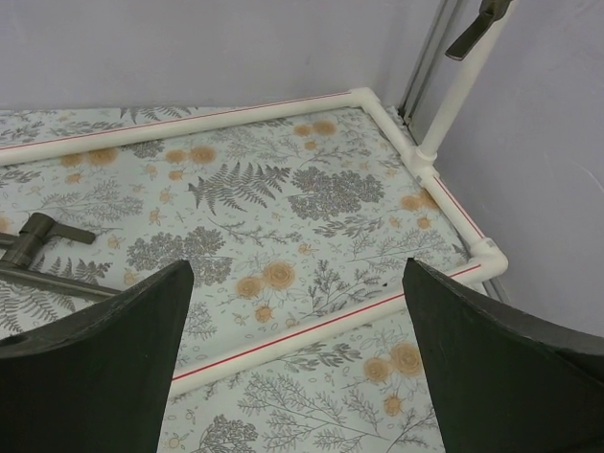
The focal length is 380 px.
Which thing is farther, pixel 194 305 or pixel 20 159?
pixel 20 159

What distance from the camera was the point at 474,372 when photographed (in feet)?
0.30

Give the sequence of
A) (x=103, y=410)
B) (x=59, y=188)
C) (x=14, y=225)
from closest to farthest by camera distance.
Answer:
(x=103, y=410) → (x=14, y=225) → (x=59, y=188)

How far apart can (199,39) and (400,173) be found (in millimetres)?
375

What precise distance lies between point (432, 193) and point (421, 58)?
0.26 metres

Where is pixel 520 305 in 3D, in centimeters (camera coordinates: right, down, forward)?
(30.5, 11.0, 52.0)

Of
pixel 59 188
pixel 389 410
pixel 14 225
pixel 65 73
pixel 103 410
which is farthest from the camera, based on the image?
pixel 65 73

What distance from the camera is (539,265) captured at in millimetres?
485

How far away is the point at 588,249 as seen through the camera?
1.379 ft

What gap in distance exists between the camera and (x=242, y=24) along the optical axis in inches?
22.17

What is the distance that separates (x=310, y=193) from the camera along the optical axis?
22.08 inches

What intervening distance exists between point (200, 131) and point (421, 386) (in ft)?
1.60

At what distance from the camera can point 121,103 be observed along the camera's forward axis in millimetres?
623

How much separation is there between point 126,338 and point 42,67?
63.1 centimetres

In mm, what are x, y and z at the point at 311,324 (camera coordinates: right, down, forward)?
(10, 110, 422)

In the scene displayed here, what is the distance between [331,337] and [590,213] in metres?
0.32

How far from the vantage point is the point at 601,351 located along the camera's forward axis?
63 millimetres

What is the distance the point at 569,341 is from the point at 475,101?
0.58 metres

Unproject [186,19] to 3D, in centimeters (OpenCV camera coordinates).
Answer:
(-16.8, -30.2, 54.2)

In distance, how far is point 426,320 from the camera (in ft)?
0.41

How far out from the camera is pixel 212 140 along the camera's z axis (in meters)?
0.60

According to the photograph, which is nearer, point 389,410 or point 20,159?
point 389,410

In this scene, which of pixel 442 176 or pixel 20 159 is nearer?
pixel 20 159
